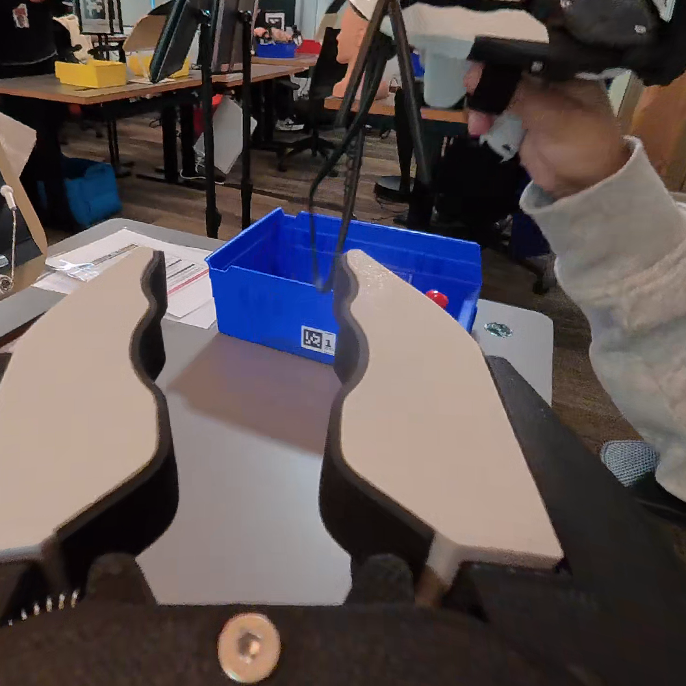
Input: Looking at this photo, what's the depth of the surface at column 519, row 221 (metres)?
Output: Around 2.154 m.
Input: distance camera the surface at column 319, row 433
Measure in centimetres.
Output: The depth is 51.2 cm.
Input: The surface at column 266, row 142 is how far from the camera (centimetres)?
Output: Looks like 429.9 cm.
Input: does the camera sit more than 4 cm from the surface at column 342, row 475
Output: yes
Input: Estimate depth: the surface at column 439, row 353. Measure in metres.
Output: Depth: 0.097 m.
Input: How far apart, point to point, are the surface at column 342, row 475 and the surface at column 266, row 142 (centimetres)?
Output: Around 462.4 cm.
